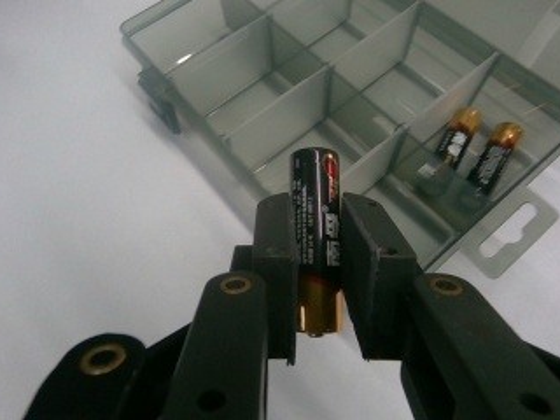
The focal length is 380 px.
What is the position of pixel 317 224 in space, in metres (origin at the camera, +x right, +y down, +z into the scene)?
(0.010, 0.004, 0.101)

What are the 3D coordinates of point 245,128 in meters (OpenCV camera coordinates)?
(-0.016, -0.037, 0.175)

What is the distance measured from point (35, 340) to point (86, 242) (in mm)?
52

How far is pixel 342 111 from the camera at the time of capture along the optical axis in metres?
0.199

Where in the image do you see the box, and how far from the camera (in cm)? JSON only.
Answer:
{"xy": [366, 105], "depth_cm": 17.6}

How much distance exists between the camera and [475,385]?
0.049 metres

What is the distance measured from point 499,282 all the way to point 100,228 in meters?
0.203

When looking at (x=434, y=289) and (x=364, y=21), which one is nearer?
(x=434, y=289)

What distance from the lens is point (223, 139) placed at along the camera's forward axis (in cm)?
16.9

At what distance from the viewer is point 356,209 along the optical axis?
0.308 ft

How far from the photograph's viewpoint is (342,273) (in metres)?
0.098

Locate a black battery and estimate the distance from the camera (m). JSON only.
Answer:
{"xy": [314, 210], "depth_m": 0.103}

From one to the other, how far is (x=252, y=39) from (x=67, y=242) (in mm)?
148

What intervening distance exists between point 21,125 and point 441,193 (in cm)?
24.7

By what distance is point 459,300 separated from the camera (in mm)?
66

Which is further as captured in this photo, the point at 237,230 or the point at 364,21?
the point at 364,21

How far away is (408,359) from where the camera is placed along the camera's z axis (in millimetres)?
73

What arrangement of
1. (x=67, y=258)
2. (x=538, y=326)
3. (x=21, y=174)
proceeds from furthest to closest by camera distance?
(x=21, y=174), (x=67, y=258), (x=538, y=326)

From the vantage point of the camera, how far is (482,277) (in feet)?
0.587
